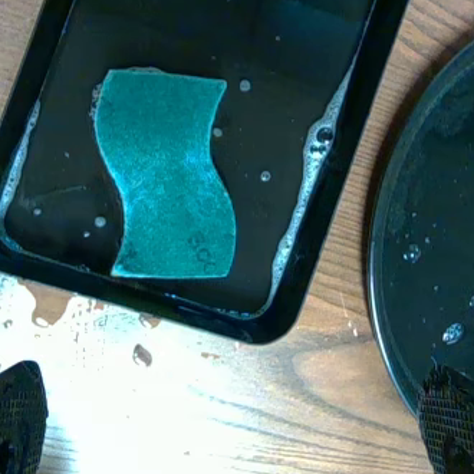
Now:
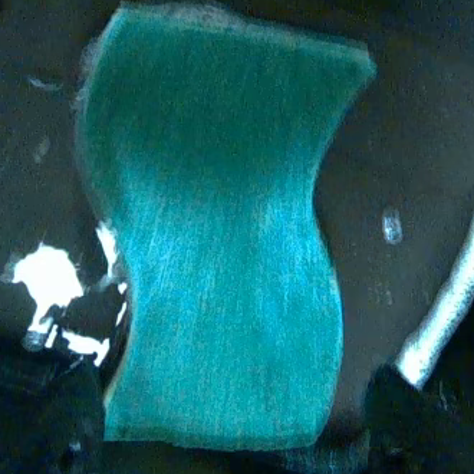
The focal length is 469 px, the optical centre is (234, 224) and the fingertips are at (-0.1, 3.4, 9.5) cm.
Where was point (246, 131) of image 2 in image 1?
[172, 118]
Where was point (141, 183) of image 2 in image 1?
[125, 146]
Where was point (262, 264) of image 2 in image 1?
[187, 184]
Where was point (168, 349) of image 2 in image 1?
[144, 228]
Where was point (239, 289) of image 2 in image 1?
[179, 201]
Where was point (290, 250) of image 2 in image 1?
[201, 177]
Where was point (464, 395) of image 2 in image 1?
[308, 251]
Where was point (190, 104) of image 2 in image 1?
[145, 107]
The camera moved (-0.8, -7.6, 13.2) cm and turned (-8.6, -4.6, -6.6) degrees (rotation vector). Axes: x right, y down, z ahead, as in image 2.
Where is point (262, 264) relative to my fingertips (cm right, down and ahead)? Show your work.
In image 1: (187, 184)
Lens distortion: small
With the camera's turn undone = (187, 184) rotated by (8.6, 4.6, 6.6) degrees = (233, 109)
Parallax in y = 109 − 264 = -155 px
Pixels from centre = 109 − 224 = -115 px
Depth = (focal length × move down − pixels from centre × move ahead) ÷ parallax = (469 × (-7.6) − (-115) × 13.2) ÷ (-155) = (-3564.4 − (-1518)) ÷ (-155) = -2046.4 ÷ (-155) = 13.2 cm
Right of the camera = (x − centre x) × depth ÷ focal length = (262 − 234) × 13.2 ÷ 469 = 0.8 cm
Down from the camera = (y − centre y) × depth ÷ focal length = (264 − 224) × 13.2 ÷ 469 = 1.1 cm
From the fingertips = (right, down, depth) − fingertips = (0.8, 1.1, 13.2) − (-0.1, 3.4, 9.5) = (0.9, -2.3, 3.7) cm
Between the fingers? no
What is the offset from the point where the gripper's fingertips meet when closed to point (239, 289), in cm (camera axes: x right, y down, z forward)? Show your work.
In image 1: (179, 201)
Lens distortion: small
With the camera's turn undone = (179, 201) rotated by (8.6, 4.6, 6.6) degrees = (223, 126)
Parallax in y = 126 − 289 = -163 px
Pixels from centre = 126 − 224 = -98 px
Depth = (focal length × move down − pixels from centre × move ahead) ÷ parallax = (469 × (-7.6) − (-98) × 13.2) ÷ (-163) = (-3564.4 − (-1293.6)) ÷ (-163) = -2270.8 ÷ (-163) = 13.9 cm
Right of the camera = (x − centre x) × depth ÷ focal length = (239 − 234) × 13.9 ÷ 469 = 0.1 cm
Down from the camera = (y − centre y) × depth ÷ focal length = (289 − 224) × 13.9 ÷ 469 = 1.9 cm
From the fingertips = (right, down, depth) − fingertips = (0.1, 1.9, 13.9) − (-0.1, 3.4, 9.5) = (0.2, -1.5, 4.4) cm
Between the fingers? no
